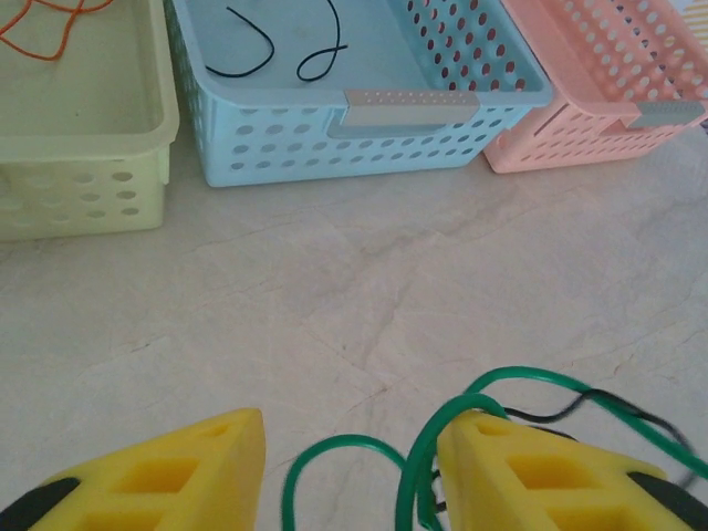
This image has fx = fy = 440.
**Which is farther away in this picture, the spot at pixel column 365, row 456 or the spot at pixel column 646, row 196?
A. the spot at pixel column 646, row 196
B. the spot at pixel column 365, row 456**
A

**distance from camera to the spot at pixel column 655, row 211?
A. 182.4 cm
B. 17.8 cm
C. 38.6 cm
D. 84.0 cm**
C

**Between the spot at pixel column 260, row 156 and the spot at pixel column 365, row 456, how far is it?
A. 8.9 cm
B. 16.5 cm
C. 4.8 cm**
B

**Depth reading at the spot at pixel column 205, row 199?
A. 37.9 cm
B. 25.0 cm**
B

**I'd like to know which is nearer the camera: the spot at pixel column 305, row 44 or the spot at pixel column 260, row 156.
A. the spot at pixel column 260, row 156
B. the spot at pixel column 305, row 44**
A

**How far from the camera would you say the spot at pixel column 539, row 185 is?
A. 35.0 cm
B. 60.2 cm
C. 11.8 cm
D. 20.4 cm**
A

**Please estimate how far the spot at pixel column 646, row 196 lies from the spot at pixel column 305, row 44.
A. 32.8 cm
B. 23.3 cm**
A

